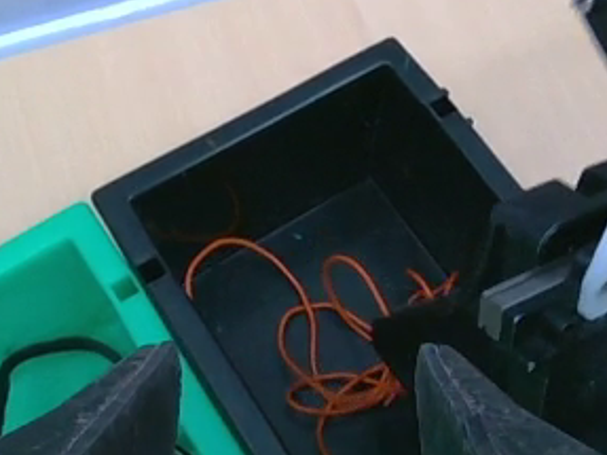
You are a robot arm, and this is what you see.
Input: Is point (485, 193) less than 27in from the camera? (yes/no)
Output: yes
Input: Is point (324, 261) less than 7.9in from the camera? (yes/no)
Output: no
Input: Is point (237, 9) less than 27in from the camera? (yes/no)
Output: yes
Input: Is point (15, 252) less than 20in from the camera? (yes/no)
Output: yes
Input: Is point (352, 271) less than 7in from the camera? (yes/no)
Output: no
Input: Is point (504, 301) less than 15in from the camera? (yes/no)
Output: yes
